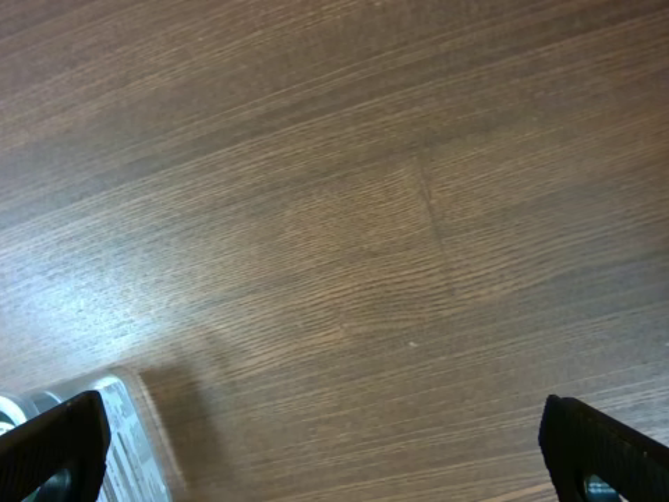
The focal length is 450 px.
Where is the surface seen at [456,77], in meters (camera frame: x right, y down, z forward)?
(0.080, -0.114, 0.295)

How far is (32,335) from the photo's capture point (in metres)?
0.323

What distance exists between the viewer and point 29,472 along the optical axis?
70 millimetres

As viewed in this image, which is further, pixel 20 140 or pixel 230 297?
pixel 20 140

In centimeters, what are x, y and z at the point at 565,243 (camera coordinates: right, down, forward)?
(14.6, -0.5, 28.4)

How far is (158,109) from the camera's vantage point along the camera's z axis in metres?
0.317

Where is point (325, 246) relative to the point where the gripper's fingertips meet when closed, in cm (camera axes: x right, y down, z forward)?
(-0.6, -3.8, 20.7)

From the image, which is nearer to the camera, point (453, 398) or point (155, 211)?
point (453, 398)

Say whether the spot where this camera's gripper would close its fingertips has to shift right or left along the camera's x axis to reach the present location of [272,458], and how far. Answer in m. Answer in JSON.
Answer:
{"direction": "left", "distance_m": 0.041}

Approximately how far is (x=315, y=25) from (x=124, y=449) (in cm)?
30.2

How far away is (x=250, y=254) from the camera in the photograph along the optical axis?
0.307 metres

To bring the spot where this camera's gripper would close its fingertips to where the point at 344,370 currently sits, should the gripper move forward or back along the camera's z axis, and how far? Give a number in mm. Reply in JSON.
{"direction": "forward", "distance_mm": 203}

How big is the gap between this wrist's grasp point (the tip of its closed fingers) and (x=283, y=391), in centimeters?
21.8

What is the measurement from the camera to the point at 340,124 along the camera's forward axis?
303 millimetres

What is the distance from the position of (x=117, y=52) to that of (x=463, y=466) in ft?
1.210

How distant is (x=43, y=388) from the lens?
32.1 cm

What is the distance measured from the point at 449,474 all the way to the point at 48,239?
1.051 feet

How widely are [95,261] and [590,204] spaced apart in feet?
1.098

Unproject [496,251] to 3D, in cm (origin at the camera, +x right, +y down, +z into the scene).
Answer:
(10.4, 0.0, 28.9)

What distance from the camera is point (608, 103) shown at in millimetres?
284

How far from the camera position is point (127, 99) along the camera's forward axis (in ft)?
1.050

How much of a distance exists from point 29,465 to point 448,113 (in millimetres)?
284

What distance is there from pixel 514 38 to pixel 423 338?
20.4 centimetres

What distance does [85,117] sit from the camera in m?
0.323

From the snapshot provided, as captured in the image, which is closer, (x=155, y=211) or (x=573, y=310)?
(x=573, y=310)
